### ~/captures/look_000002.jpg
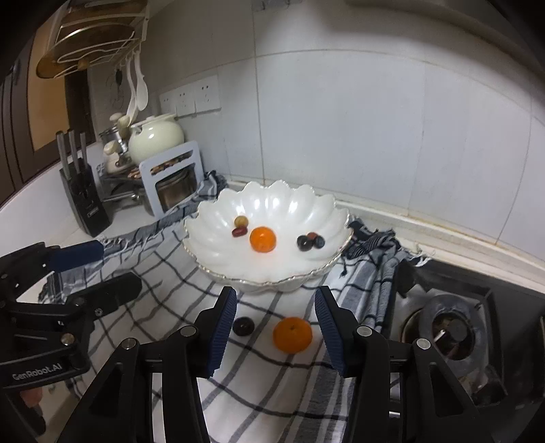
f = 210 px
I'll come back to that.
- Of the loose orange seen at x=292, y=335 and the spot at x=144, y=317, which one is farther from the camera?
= spot at x=144, y=317
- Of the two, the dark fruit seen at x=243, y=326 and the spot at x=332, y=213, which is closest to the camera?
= dark fruit seen at x=243, y=326
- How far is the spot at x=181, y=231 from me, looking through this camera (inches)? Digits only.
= 16.8
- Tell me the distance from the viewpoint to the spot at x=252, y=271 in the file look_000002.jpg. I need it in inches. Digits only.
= 13.0
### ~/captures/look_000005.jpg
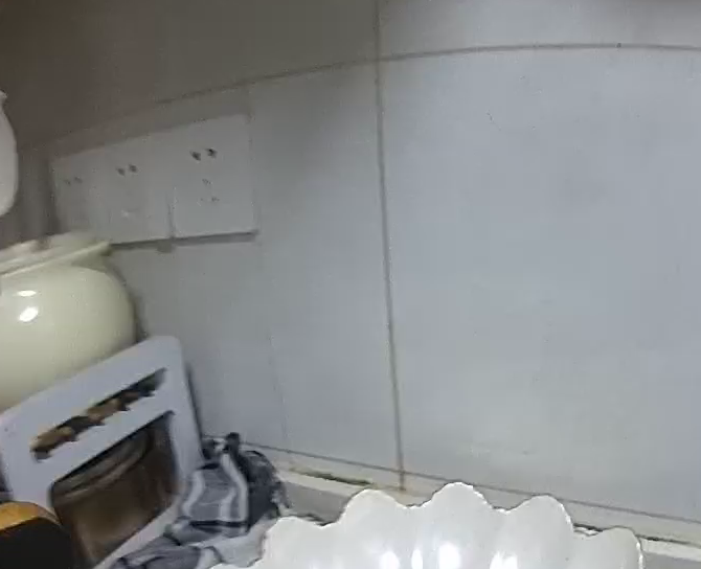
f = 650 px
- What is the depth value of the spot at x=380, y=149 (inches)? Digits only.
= 16.4
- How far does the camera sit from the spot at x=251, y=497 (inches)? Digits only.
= 19.3
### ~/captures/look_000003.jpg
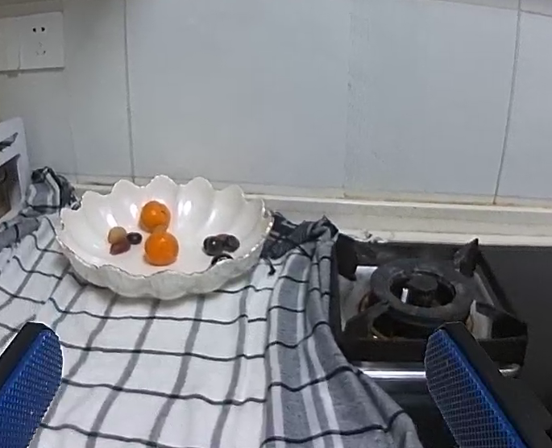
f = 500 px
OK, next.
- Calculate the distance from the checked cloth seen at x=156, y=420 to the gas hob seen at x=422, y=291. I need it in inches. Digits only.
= 11.9
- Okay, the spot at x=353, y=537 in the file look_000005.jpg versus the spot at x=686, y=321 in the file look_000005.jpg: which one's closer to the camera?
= spot at x=686, y=321 in the file look_000005.jpg
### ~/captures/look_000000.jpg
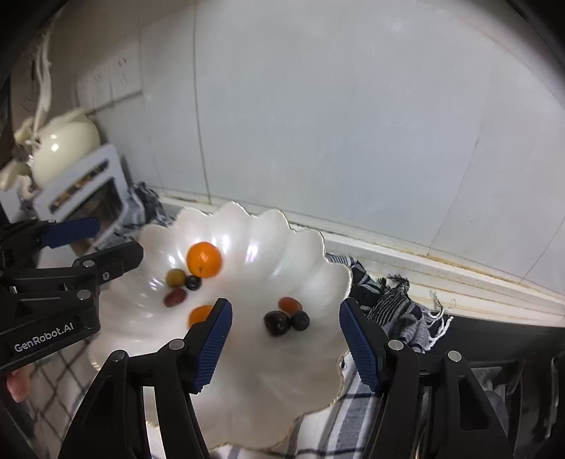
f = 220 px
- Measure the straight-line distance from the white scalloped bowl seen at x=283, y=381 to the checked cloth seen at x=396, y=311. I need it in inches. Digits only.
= 5.5
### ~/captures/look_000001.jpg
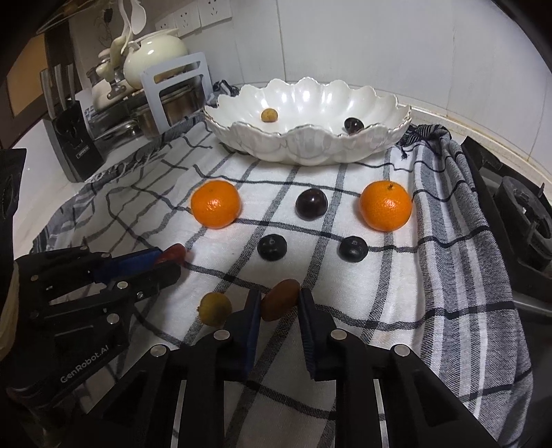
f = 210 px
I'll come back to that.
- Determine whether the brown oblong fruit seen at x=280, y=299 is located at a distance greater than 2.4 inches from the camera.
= Yes.
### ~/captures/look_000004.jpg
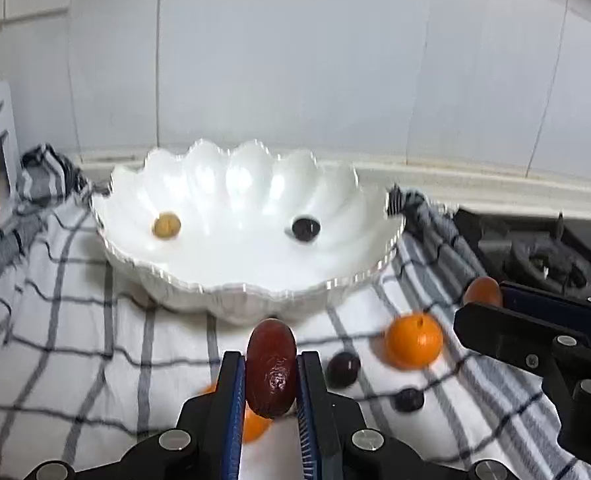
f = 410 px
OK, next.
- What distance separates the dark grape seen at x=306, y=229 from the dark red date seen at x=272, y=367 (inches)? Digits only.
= 11.8
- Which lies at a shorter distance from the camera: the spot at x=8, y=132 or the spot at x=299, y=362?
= spot at x=299, y=362
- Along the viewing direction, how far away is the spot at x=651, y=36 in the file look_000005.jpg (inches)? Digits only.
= 12.4
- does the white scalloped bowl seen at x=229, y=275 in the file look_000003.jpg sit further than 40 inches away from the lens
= No.
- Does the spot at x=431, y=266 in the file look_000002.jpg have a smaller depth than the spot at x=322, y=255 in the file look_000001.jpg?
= No.
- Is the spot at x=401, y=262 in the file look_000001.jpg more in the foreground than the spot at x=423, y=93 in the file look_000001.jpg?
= Yes.
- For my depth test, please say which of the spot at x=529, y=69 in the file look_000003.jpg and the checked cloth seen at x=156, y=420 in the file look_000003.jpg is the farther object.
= spot at x=529, y=69 in the file look_000003.jpg
